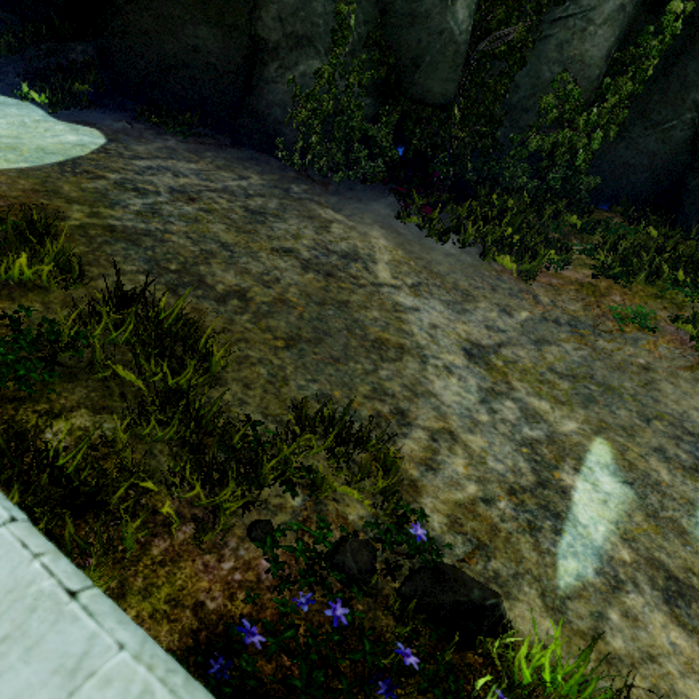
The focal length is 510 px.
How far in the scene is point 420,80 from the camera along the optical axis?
775 cm

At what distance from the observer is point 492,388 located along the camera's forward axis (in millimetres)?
4748

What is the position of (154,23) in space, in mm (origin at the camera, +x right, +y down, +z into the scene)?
(-2963, -4902, 7832)

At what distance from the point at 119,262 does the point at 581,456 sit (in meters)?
4.23

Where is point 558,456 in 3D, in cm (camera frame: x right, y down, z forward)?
(167, 87, 419)

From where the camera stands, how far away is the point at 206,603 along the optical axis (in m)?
2.24

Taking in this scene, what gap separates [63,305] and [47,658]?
3798 mm

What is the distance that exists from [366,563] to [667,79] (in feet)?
30.9

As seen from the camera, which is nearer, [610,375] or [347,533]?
[347,533]

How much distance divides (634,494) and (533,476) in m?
0.86

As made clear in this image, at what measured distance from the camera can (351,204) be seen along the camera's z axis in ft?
25.9

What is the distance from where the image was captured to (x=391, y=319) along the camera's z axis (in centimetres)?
525

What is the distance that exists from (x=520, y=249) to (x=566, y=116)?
8.90 feet

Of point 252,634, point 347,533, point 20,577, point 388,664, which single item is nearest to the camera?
point 20,577

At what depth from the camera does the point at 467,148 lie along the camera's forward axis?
872cm

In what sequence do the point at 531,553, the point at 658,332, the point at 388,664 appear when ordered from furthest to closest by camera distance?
the point at 658,332
the point at 531,553
the point at 388,664

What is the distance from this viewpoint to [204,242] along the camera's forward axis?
210 inches

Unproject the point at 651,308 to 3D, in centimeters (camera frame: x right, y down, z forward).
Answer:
(386, -50, 686)

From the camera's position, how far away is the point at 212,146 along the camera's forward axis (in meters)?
8.46

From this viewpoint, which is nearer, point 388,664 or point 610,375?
point 388,664

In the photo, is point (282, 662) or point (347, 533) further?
point (347, 533)

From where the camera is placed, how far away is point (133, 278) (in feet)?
14.0

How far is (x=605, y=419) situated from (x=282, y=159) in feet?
20.3
